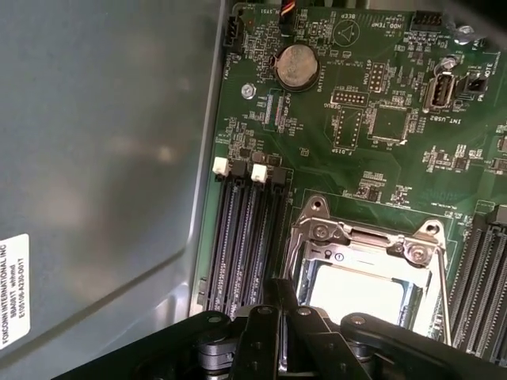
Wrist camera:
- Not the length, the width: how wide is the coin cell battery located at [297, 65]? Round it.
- 2 cm
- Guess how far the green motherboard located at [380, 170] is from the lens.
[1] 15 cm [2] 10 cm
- 1
